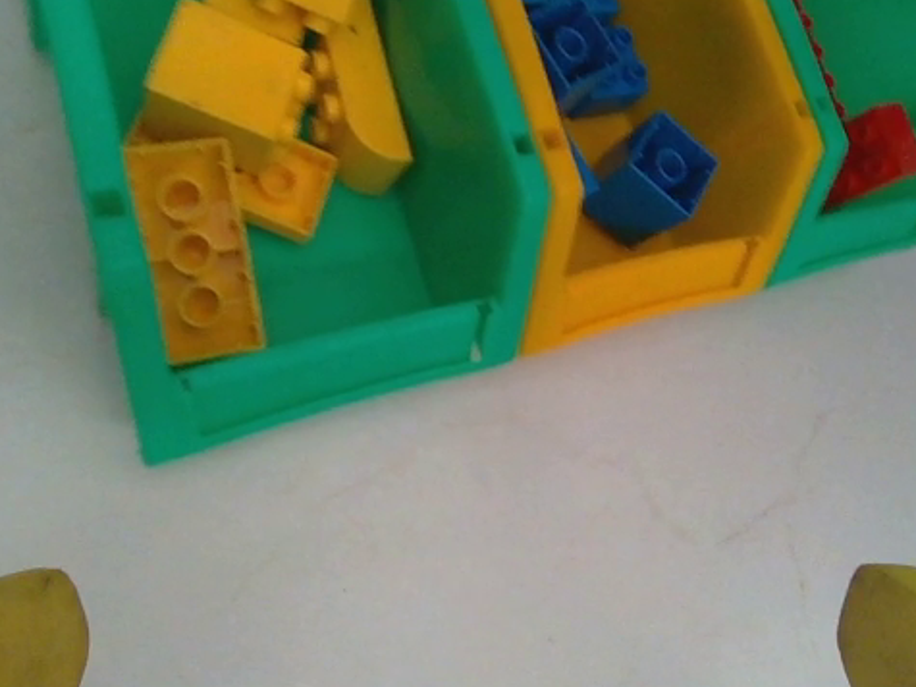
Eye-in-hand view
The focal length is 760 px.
1. How far is it, along the gripper's heading, from the fingertips to the blue brick at (654,176)? Report lengths in cm.
21.2
2. Would a move to the left bring the gripper in line with the blue brick at (654,176)? Write 1 for yes and 0 for no.
0
